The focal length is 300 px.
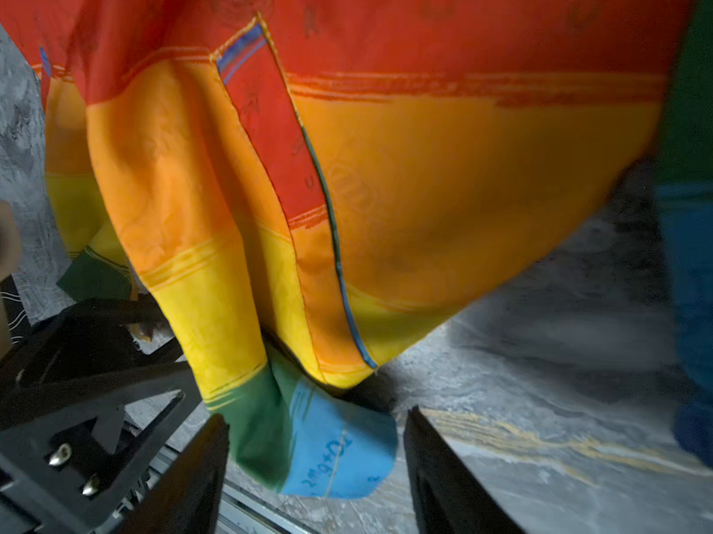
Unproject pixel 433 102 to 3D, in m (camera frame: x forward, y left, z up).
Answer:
(0.078, -0.019, 0.039)

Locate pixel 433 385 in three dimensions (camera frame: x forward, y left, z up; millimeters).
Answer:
(132, -31, -46)

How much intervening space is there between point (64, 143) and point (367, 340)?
21.5cm

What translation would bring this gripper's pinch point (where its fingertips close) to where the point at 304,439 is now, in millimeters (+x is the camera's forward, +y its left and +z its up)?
(30, 8, -19)

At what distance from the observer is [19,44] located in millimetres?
167

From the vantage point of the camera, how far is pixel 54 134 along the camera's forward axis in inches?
6.32

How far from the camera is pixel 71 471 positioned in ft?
0.37

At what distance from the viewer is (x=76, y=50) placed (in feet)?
0.29

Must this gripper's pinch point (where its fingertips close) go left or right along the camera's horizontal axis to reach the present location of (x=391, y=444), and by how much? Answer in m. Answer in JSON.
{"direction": "right", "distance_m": 0.028}

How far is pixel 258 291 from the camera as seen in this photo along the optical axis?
136 mm

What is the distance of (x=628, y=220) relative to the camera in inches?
3.62

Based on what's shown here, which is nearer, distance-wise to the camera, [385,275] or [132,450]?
[385,275]

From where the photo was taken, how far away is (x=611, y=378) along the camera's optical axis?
0.340ft

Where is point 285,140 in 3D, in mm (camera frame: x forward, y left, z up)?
(102, 26, 42)

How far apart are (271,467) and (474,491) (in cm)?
9.5

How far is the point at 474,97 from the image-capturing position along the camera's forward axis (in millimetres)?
75

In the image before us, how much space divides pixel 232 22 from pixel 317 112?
4.0 centimetres

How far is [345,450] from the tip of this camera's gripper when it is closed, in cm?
4.0

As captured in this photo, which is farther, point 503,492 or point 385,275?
point 503,492

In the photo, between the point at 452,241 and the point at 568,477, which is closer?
the point at 452,241

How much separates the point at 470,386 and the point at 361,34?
0.393 ft

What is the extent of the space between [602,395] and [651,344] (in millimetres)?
21

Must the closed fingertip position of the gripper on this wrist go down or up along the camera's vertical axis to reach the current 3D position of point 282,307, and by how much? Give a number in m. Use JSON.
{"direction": "up", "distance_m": 0.032}

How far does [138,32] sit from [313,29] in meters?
0.06

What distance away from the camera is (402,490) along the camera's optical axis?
156 millimetres
